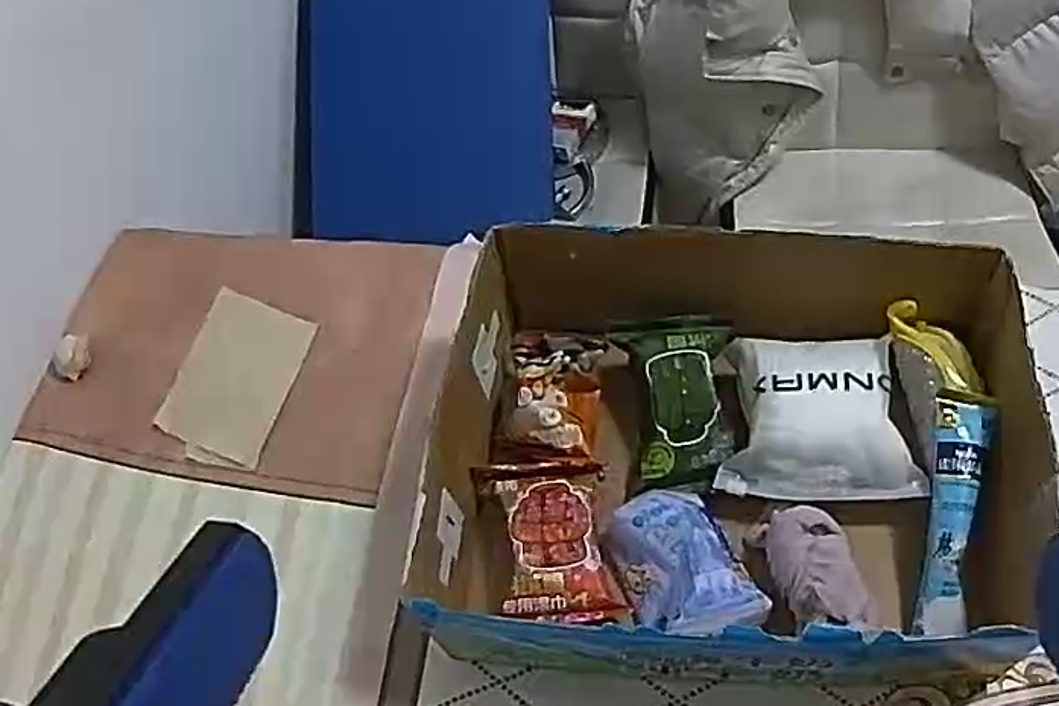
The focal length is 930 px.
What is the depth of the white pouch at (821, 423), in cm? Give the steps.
Real span ~ 9.9 cm
Edges: (821, 342), (821, 500)
Apparent span = 500 - 342 = 158 px
Distance = focal length * real span / apparent span = 930 * 9.9 / 158 = 58.3 cm
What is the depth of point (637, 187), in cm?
117.4
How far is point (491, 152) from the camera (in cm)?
107.2
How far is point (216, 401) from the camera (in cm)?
62.8
